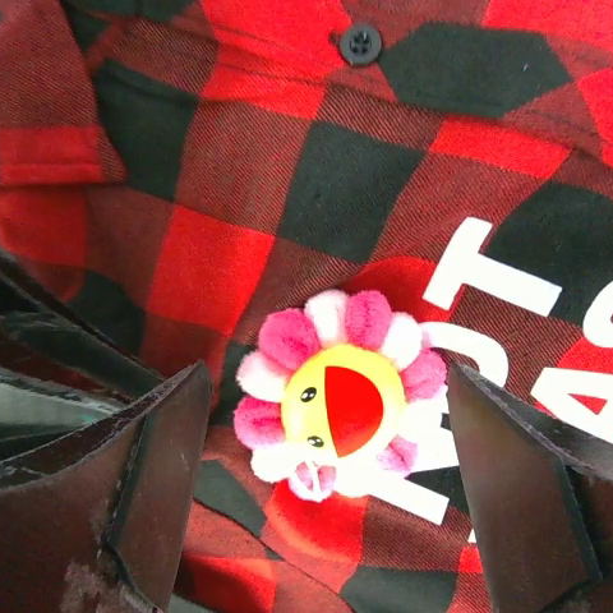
Could you tell me the width of the brooch?
approximately 2.6 in

